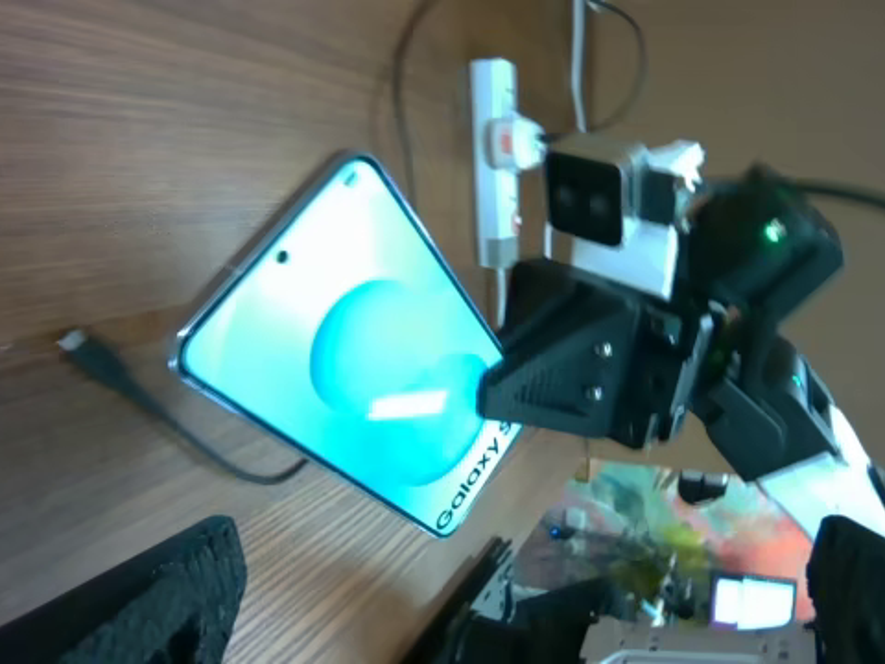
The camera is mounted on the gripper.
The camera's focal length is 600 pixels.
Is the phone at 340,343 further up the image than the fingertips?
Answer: Yes.
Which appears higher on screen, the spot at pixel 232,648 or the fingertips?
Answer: The fingertips are higher in the frame.
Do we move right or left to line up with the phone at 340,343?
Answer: Left!
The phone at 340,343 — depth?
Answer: It's roughly 15.8 cm from the lens.
